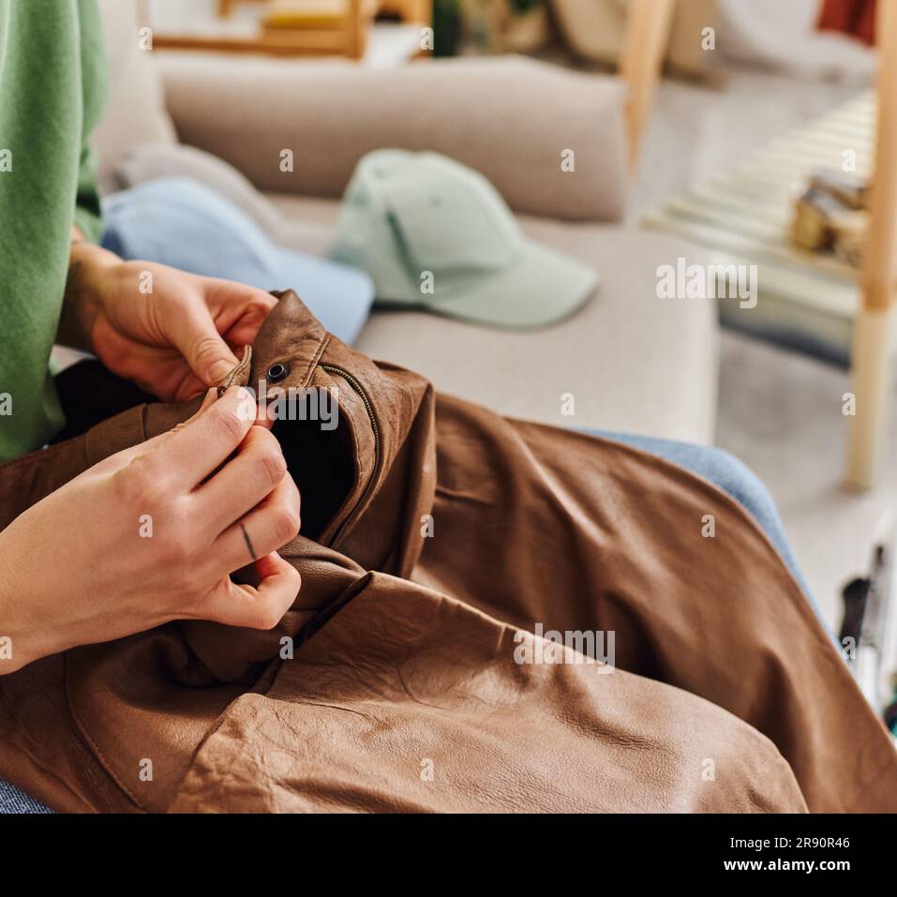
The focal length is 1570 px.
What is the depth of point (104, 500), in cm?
83.1
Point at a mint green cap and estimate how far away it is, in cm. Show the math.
Pixel: (453, 246)
Opposite edges: (348, 191), (579, 306)
Span in the image = sqrt((579 - 348)^2 + (306 - 191)^2) = 258 px
Real span ≈ 24.8 cm
Depth = focal length * real span / span in the image = 1570 * 24.8 / 258 = 150.9 cm
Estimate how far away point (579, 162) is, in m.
1.61
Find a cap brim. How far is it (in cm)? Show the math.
Pixel: (522, 291)
Opposite edges: (429, 308), (596, 276)
Span in the image = sqrt((596 - 429)^2 + (308 - 276)^2) = 170 px
Real span ≈ 16.1 cm
Depth = focal length * real span / span in the image = 1570 * 16.1 / 170 = 148.7 cm
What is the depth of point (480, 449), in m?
1.04
